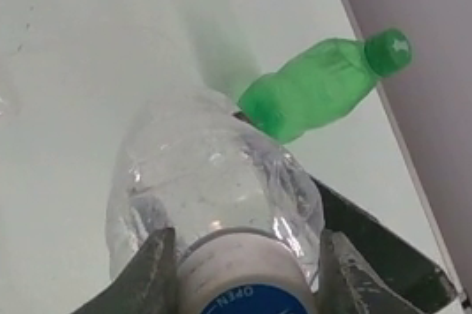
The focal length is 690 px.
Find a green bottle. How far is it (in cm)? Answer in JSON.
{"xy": [320, 85], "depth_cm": 52.8}
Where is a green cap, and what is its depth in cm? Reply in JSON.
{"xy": [388, 50], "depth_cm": 48.7}
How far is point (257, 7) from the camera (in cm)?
64.3
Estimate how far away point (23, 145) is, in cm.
46.2
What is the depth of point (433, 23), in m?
0.744
